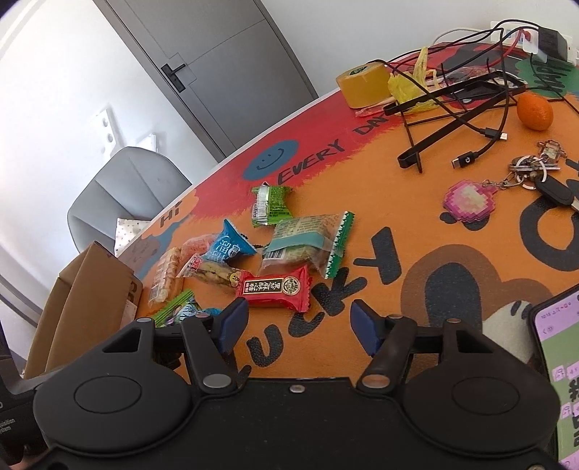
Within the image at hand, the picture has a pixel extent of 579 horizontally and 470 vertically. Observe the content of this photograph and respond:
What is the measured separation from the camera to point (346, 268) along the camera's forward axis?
201 mm

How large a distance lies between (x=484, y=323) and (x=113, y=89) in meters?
2.064

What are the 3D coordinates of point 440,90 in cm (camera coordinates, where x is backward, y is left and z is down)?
(-27.0, -18.2, -18.8)

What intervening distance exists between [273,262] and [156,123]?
1.823m

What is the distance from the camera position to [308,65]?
1505 mm

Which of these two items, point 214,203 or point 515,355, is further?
point 214,203

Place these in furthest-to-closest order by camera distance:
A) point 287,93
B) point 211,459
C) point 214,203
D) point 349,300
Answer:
point 287,93, point 214,203, point 349,300, point 211,459

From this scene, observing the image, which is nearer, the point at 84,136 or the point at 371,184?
the point at 371,184

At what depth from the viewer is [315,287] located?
204 millimetres

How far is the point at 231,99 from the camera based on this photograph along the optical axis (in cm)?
163.9

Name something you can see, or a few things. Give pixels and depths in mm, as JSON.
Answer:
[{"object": "red packet", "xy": [277, 289], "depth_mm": 196}]

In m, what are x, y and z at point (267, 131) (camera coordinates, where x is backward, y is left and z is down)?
(-0.493, 0.058, -0.209)

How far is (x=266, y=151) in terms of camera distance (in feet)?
1.381

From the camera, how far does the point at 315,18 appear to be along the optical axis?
3.196 feet

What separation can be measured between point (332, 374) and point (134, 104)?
195.5 centimetres

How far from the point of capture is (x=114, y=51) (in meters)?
1.140

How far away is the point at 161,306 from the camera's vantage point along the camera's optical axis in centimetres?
26.0

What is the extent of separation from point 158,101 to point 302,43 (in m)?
1.005
